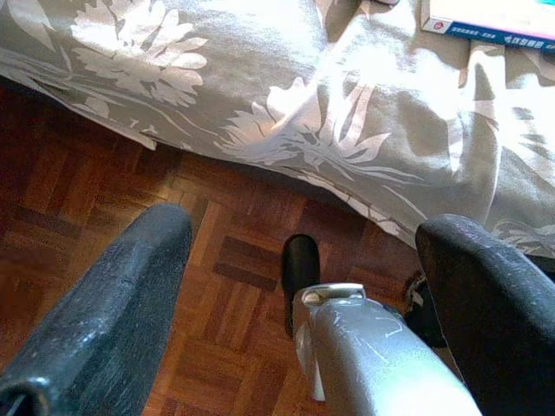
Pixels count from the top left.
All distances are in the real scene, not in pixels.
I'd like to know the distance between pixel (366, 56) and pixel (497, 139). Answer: 11.4 cm
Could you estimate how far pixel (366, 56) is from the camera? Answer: 24.1 cm
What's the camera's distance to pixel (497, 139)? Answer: 25.2 cm
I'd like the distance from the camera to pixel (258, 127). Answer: 29.2 cm
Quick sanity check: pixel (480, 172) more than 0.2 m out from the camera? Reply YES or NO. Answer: YES
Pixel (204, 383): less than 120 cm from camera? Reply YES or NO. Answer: YES
